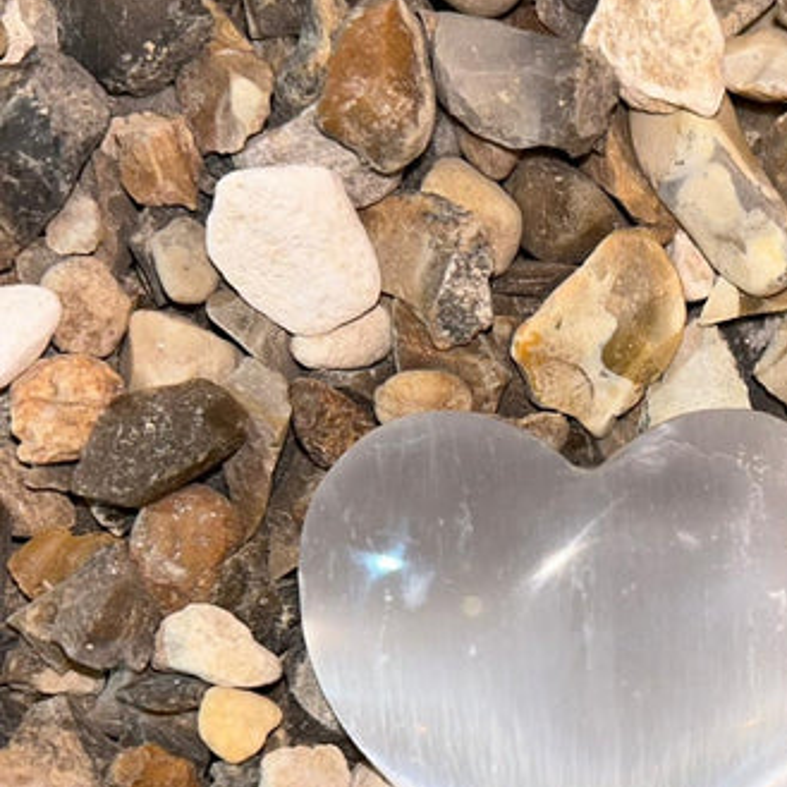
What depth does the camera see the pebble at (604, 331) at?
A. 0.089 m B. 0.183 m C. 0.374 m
C. 0.374 m
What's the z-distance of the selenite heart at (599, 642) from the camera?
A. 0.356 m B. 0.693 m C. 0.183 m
A. 0.356 m
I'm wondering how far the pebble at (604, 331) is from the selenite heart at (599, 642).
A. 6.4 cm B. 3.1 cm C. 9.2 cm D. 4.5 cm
D. 4.5 cm
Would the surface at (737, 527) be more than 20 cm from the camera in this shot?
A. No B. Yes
B. Yes
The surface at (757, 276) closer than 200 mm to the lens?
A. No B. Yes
A. No
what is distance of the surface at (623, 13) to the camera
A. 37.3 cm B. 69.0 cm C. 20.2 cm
A. 37.3 cm
